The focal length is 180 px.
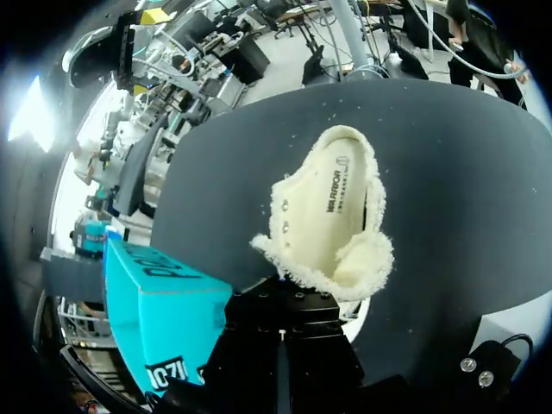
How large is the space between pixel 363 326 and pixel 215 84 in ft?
7.184

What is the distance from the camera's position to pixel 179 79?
1.385m

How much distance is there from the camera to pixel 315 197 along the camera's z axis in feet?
0.649

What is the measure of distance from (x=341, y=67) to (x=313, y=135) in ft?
2.634

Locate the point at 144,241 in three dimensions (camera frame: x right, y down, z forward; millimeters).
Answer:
(-933, 197, 977)

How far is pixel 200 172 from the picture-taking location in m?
0.403

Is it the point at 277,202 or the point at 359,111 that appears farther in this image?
the point at 359,111

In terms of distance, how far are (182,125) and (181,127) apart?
0.040 meters

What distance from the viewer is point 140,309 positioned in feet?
0.443

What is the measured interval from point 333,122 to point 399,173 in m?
0.131

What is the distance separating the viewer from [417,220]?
169 millimetres

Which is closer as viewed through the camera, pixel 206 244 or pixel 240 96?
pixel 206 244

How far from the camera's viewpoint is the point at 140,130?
2833mm

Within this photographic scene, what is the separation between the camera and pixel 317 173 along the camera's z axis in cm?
20.8

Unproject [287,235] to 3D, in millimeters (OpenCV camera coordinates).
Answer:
(5, 20, 156)

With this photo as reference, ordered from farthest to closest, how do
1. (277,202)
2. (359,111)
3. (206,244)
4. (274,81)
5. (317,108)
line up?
(274,81), (206,244), (317,108), (359,111), (277,202)

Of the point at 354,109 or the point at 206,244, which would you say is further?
the point at 206,244

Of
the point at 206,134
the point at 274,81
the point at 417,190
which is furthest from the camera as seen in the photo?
the point at 274,81

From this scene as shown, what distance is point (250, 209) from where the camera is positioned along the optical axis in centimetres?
29.1

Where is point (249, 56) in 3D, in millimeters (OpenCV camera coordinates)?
(-363, -1785, 1500)

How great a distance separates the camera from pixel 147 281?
16.9cm

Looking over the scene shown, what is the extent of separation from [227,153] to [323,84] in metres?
0.247

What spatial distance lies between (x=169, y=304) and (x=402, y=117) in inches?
15.82
